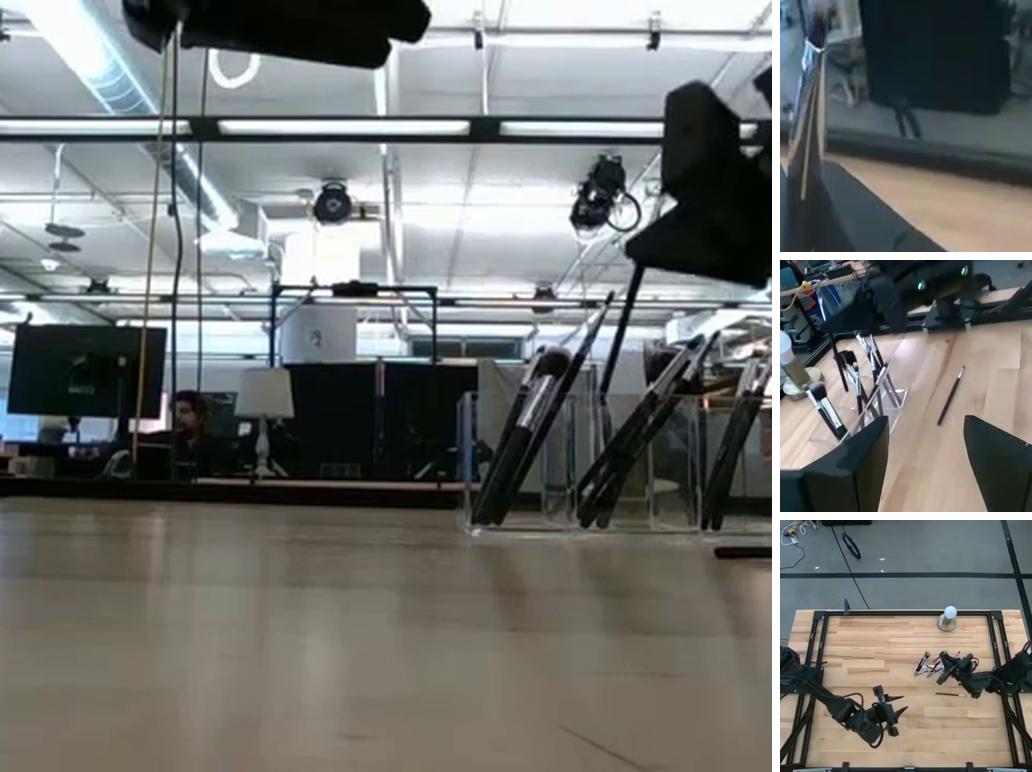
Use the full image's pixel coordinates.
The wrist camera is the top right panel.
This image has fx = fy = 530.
Comparing the point at (1016, 105) with the point at (829, 249), the object at greater depth is the point at (1016, 105).
The range from the camera to the point at (972, 133) is 2.22 meters.
The distance from the camera to the point at (939, 20) is 2.31 meters.
Going straight from the point at (1016, 105) to the point at (937, 72) covers 0.34 meters.
The distance from the point at (939, 20) to the point at (874, 63) is 0.35 meters.
Measured from the camera, the point at (937, 72) is 2.39 meters away.
From the point at (1021, 110) to the point at (972, 133) it is 0.27 meters.
